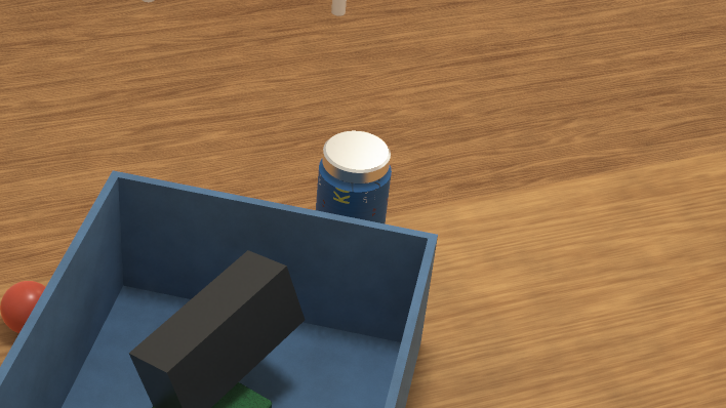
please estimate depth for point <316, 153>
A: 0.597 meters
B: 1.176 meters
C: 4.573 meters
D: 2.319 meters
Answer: D: 2.319 meters
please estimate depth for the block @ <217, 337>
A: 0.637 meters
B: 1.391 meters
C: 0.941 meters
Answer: C: 0.941 meters
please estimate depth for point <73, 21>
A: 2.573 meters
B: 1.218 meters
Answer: A: 2.573 meters
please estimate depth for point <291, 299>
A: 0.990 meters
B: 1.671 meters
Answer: A: 0.990 meters
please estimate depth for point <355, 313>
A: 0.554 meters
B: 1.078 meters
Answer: B: 1.078 meters
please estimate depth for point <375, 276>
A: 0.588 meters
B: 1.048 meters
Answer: B: 1.048 meters
